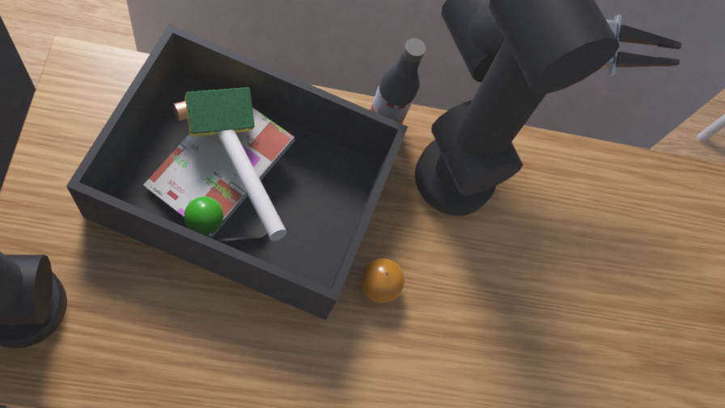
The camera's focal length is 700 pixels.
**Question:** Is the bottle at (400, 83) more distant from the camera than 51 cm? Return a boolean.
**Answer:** true

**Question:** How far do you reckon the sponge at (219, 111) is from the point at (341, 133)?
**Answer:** 21.1 cm

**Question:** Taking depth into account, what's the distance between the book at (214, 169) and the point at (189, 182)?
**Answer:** 4.3 cm

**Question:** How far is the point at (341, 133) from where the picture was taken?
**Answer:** 114.6 cm

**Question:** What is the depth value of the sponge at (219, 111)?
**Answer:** 103.5 cm

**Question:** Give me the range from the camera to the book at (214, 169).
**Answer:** 107.6 cm

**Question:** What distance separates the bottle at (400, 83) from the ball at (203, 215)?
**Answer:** 35.1 cm

